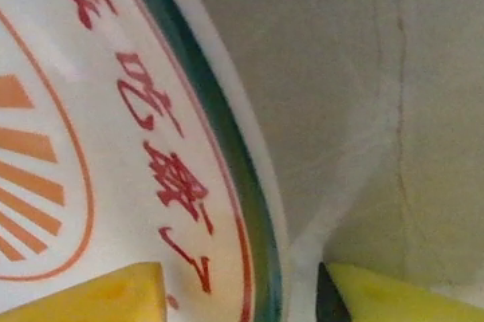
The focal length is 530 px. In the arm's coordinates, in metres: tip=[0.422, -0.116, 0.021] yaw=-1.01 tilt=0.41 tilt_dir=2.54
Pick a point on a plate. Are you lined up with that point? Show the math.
Plate: pixel (32, 126)
Going straight down, the gripper lands at: (245, 281)
Gap right in the picture ~ -0.041 m
Gap up in the picture ~ 0.023 m
Picture right, in the arm's axes = (cos(yaw), sin(yaw)) = (cos(-1.01), sin(-1.01)) = (0.532, -0.847)
Picture up, in the arm's axes = (-sin(yaw), cos(yaw)) = (0.847, 0.532)
Move = gap right * picture right + gap up * picture up = -0.041 * (0.532, -0.847) + 0.023 * (0.847, 0.532) = (-0.002, 0.047) m
Target = tip + move = (0.422, -0.116) + (-0.002, 0.047) = (0.420, -0.069) m
Length of the move = sqrt((-0.002)**2 + 0.047**2) = 0.047 m
Lined up (within 0.02 m)? 0.047 >= 0.02, so no
